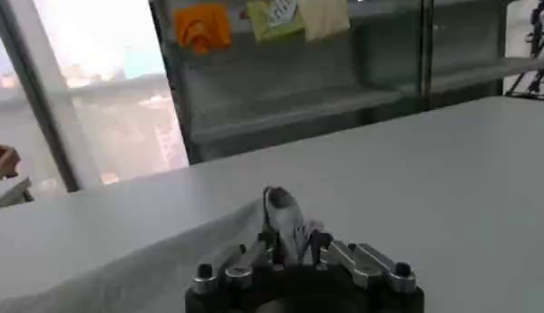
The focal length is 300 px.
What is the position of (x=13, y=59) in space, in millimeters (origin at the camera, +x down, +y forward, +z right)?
(-456, 1432, -1218)

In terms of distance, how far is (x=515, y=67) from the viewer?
1514mm

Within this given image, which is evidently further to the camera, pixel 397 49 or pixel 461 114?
pixel 397 49

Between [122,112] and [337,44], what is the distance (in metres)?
1.19

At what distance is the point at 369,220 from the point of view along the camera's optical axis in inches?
13.45

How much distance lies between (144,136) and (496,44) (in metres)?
2.16

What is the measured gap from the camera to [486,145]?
49.7 cm

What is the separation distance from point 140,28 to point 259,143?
831mm

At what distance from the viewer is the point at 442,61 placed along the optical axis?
5.704ft

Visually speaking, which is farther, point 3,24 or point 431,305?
point 3,24

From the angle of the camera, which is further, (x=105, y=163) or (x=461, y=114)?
(x=105, y=163)

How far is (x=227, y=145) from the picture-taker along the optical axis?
5.074 feet

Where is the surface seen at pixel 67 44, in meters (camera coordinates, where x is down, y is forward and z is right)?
(-0.543, 1.476, -0.996)

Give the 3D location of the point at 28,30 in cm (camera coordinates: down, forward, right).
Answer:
(-59.1, 143.0, -114.2)

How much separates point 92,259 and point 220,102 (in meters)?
1.21

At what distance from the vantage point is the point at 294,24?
1.10 metres

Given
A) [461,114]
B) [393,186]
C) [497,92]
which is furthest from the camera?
[497,92]

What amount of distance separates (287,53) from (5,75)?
1.36 meters

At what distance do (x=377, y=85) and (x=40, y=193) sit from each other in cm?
188.2

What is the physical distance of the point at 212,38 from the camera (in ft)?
3.40

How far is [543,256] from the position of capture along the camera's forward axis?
25.5 cm

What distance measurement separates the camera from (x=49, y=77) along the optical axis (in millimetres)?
1497

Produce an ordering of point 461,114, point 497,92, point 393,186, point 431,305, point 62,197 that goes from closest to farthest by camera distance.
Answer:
point 431,305, point 393,186, point 62,197, point 461,114, point 497,92
